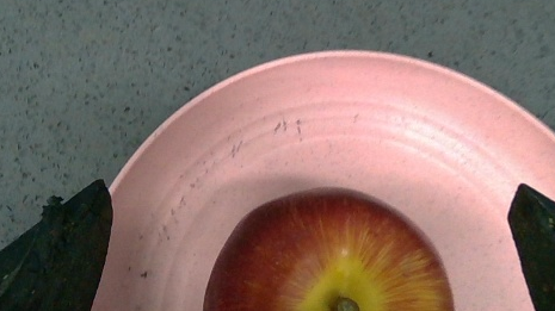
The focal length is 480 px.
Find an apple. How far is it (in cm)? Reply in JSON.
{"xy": [327, 297], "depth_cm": 12.6}
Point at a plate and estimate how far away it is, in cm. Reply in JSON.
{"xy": [404, 130], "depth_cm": 21.7}
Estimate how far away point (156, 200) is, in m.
0.192
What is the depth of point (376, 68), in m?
0.210
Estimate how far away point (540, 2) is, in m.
0.269
